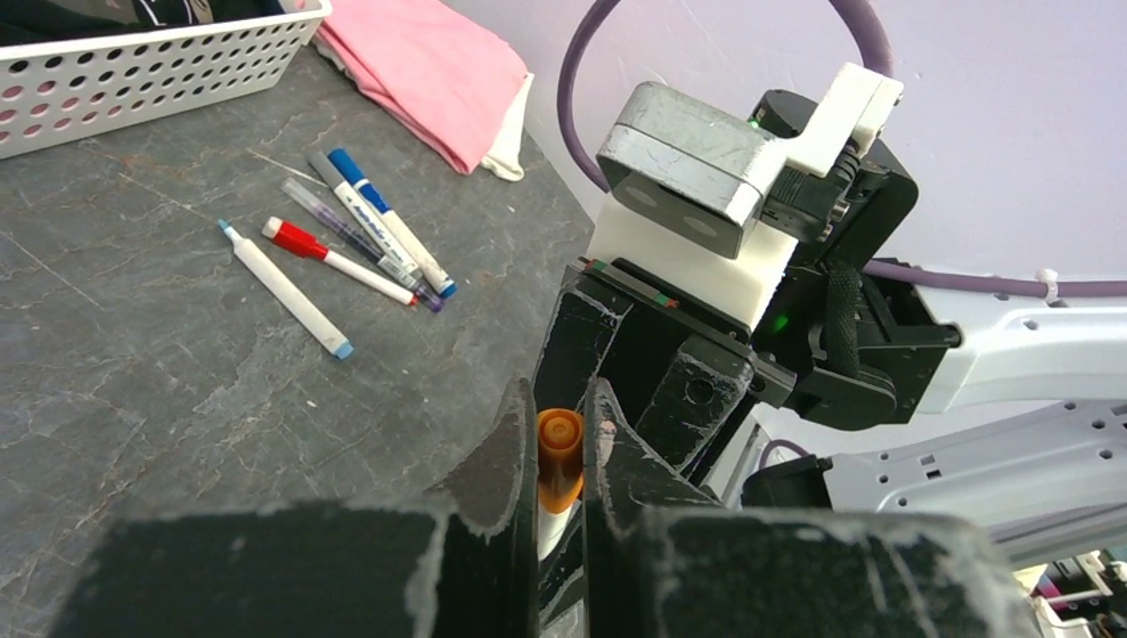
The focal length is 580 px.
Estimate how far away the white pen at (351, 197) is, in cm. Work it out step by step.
True size ≈ 12.1 cm
Endpoints: (315, 153), (416, 278)
Size in the image = √((416 - 315)² + (278 - 153)²) = 161 px
Depth = focal length · true size / size in the image = 580 · 12.1 / 161 = 43.6 cm
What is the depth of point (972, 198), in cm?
57.9
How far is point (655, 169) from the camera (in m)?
0.137
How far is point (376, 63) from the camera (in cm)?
52.0
